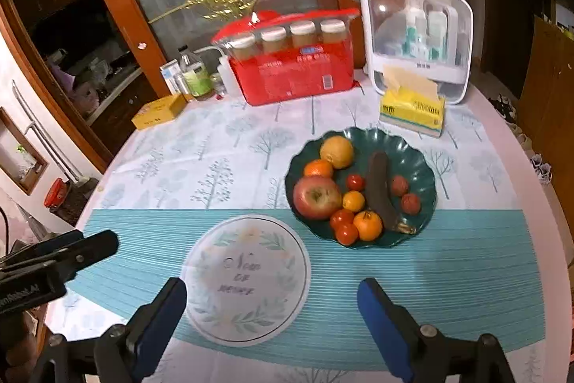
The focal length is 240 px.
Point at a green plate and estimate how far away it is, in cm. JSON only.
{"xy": [408, 163], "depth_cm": 35.8}
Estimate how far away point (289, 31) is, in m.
0.425
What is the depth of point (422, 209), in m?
0.303
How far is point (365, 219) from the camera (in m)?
0.293
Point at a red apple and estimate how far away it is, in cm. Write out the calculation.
Position in the image: (315, 195)
Edges: (293, 198), (341, 198)
Apparent size = 341 - 293 = 48 px
Real size ≈ 6.6 cm
Depth = focal length · real size / apparent size = 240 · 6.6 / 48 = 33.0 cm
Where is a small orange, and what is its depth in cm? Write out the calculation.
Position in the image: (315, 168)
Edges: (304, 167), (333, 169)
Apparent size = √((333 - 304)² + (169 - 167)²) = 29 px
Real size ≈ 4.6 cm
Depth = focal length · real size / apparent size = 240 · 4.6 / 29 = 38.1 cm
